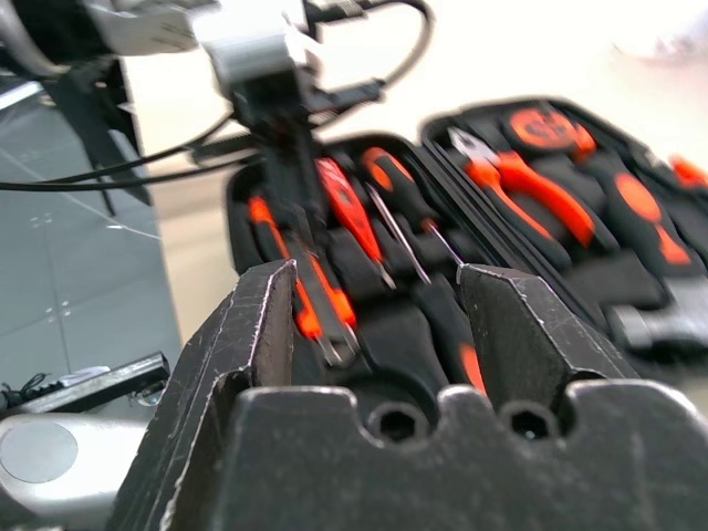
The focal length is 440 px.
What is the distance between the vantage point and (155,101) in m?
0.456

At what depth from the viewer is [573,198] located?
0.899 feet

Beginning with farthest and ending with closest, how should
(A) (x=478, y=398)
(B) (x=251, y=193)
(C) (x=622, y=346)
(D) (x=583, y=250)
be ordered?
(B) (x=251, y=193) → (D) (x=583, y=250) → (C) (x=622, y=346) → (A) (x=478, y=398)

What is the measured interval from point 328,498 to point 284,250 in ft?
0.704

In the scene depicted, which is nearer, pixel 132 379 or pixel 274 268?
pixel 274 268

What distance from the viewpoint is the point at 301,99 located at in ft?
0.785

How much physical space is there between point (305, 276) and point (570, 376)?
0.619ft

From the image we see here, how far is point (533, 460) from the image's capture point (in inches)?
2.16

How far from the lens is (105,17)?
26.0 cm

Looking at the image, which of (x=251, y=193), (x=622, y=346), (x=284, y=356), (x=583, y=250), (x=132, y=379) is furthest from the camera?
(x=132, y=379)

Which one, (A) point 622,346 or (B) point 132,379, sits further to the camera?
(B) point 132,379

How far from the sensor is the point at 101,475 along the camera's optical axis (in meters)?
0.342

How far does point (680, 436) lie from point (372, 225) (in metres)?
0.227

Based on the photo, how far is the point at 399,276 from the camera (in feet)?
0.816

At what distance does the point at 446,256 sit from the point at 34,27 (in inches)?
10.85

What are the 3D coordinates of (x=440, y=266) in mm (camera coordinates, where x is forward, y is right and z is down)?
(251, 52, 2)

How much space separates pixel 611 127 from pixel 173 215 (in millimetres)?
331

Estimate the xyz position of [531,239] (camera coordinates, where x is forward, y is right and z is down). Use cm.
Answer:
(25.2, 10.4, -1.3)

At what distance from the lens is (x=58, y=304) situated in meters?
1.192

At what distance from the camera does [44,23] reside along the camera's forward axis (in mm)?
257

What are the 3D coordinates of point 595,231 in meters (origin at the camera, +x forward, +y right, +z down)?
(0.257, 0.145, -0.018)

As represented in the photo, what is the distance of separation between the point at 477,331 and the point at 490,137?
269 millimetres

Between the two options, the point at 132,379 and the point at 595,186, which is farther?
the point at 132,379
